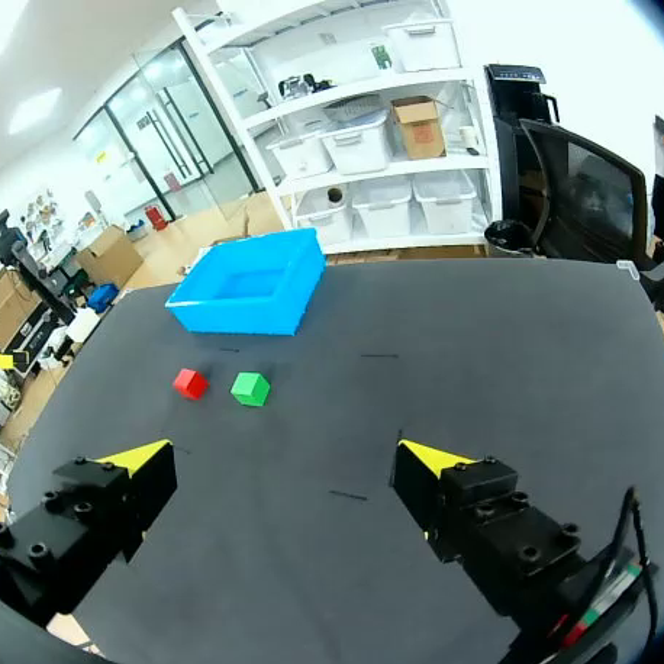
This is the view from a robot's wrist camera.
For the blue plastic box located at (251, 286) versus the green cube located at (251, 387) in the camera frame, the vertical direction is up.
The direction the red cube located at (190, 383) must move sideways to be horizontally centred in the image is right.
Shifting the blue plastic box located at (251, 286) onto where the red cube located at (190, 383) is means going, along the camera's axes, 6.1 cm to the left, 15.5 cm down and 14.8 cm back.
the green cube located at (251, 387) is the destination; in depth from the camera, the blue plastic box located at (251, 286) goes closer
